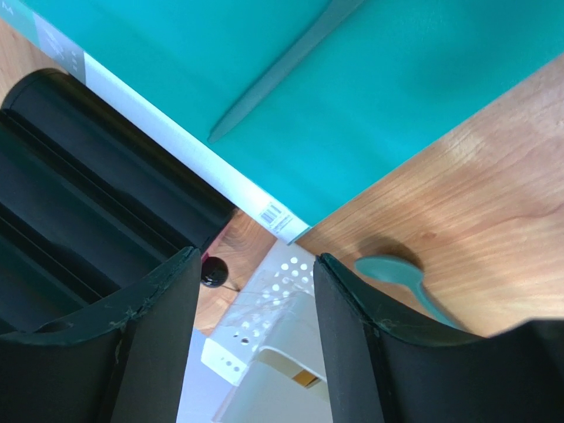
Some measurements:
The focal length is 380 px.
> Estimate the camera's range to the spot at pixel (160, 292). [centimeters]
9.5 cm
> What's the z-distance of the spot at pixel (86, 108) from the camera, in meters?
0.274 m
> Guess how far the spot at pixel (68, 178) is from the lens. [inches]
10.0 in
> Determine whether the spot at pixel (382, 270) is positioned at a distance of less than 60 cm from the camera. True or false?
True
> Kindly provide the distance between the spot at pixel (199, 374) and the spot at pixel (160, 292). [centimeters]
83.3 cm
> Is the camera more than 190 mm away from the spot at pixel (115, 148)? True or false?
True
